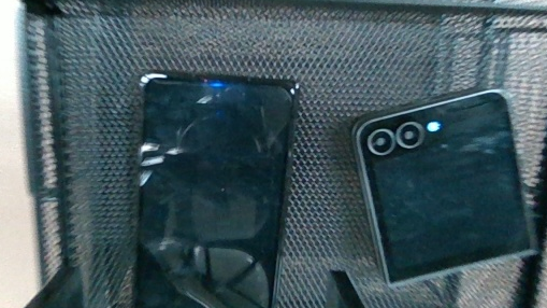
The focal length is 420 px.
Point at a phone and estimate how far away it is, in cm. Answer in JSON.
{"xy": [437, 162], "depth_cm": 19.2}
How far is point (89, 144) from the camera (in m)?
0.22
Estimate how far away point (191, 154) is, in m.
0.20
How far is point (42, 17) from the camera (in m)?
0.17
